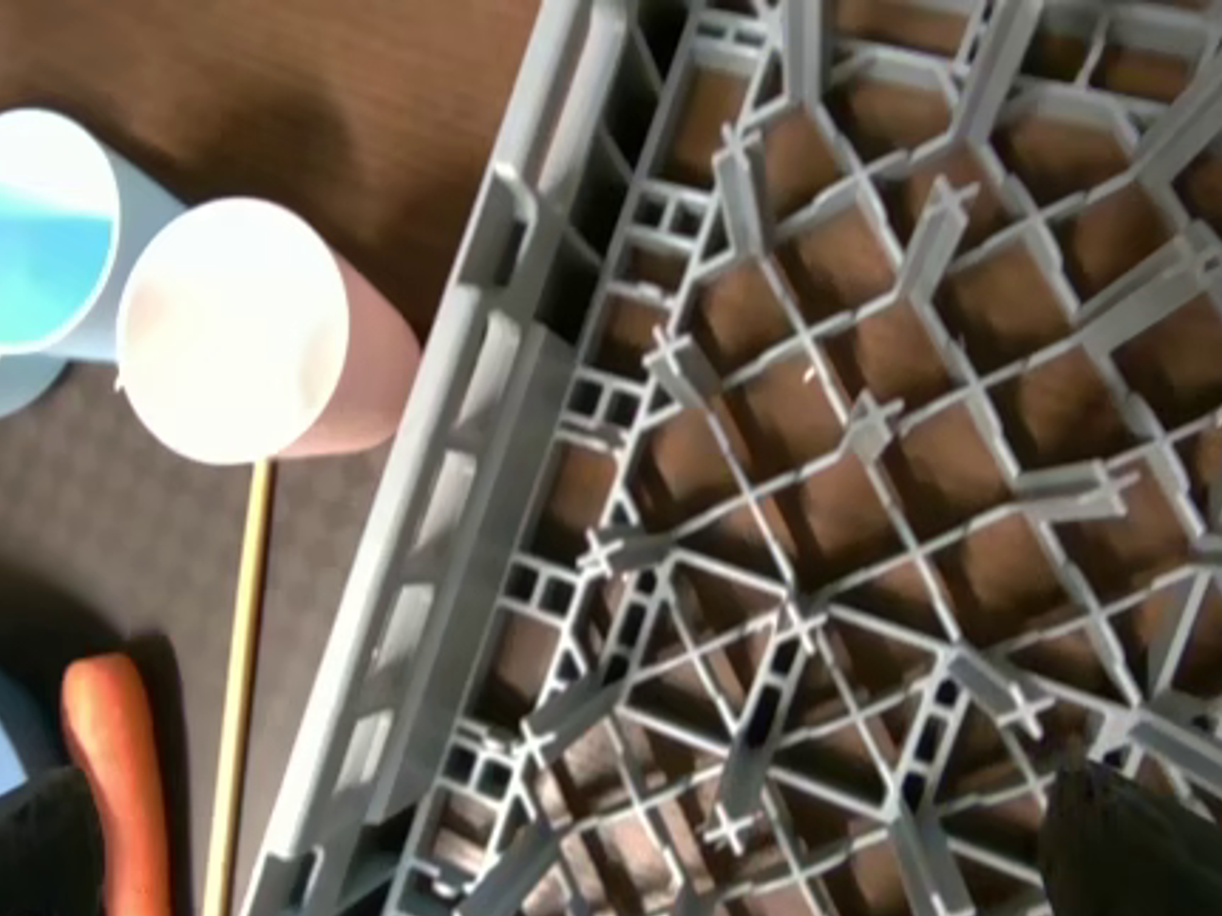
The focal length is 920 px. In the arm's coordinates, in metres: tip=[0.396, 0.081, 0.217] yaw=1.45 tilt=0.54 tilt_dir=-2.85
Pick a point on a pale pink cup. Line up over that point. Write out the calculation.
Pale pink cup: pixel (265, 344)
Where the gripper would land: (730, 653)
Gap right in the image ≈ -0.156 m
Gap up in the image ≈ 0.104 m
Image right, in the arm's axes = (cos(yaw), sin(yaw)) = (cos(1.45), sin(1.45)) = (0.121, 0.993)
Image up, in the arm's axes = (-sin(yaw), cos(yaw)) = (-0.993, 0.121)
Move = gap right × image right + gap up × image up = -0.156 × (0.121, 0.993) + 0.104 × (-0.993, 0.121) = (-0.122, -0.142) m
New position = tip + move = (0.396, 0.081) + (-0.122, -0.142) = (0.274, -0.061) m
Length of the move = √((-0.122)² + (-0.142)²) = 0.187 m
Lined up already (within 0.02 m)? 0.187 ≥ 0.02, so no
